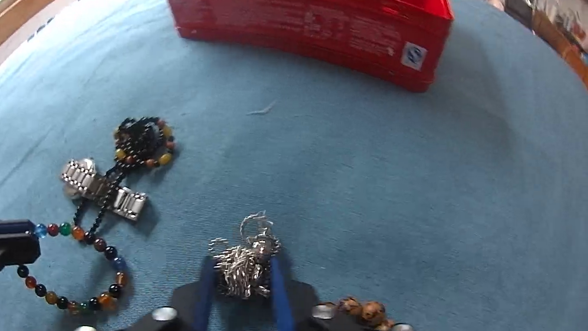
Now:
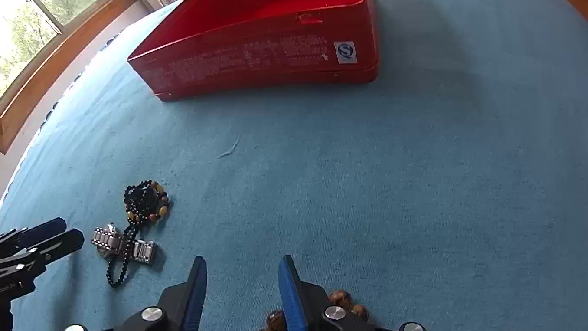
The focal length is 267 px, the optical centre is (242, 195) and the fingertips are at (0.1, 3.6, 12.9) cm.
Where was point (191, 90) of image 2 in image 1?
[222, 34]
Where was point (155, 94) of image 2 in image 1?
[175, 28]
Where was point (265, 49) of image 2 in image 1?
[332, 19]
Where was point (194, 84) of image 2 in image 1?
[229, 28]
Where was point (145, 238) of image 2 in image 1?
[132, 186]
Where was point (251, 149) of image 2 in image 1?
[290, 117]
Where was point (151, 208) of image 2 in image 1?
[150, 151]
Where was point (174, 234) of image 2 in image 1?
[174, 191]
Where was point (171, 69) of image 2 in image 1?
[209, 4]
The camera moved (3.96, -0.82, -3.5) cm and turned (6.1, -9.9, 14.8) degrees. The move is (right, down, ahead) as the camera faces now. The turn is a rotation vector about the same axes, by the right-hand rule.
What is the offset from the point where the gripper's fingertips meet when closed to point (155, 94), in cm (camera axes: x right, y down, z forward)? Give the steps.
Match in image 1: (175, 28)
Lens distortion: too large to triangulate
Depth by eye ≈ 28.6 cm
Right of the camera ≈ -10.3 cm
Down from the camera ≈ -11.8 cm
Offset = (right, down, depth) - fingertips = (-10.3, -11.8, 28.6) - (0.1, 3.6, 12.9) = (-10.4, -15.4, 15.7) cm
Between the fingers? no
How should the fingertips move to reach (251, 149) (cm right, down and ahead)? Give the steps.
Match in image 1: (290, 117)
Lens distortion: small
With the camera's turn undone = (290, 117) rotated by (-6.1, 9.9, -14.8) degrees = (318, 129)
Shift in x = 318 - 251 = 67 px
Pixels from centre = 318 - 242 = 76 px
Depth = (focal length · move right - pixels from centre · move ahead) / shift = (267 · 3.96 - 76 · (-3.5)) / 67 = (1057.32 - (-266)) / 67 = 1323.32 / 67 = 19.8 cm
Right of the camera = (x - centre x) · depth / focal length = (251 - 242) · 19.8 / 267 = 0.7 cm
Down from the camera = (y - centre y) · depth / focal length = (149 - 195) · 19.8 / 267 = -3.4 cm
Offset = (right, down, depth) - fingertips = (0.7, -3.4, 19.8) - (0.1, 3.6, 12.9) = (0.6, -7.0, 6.9) cm
Between the fingers? no
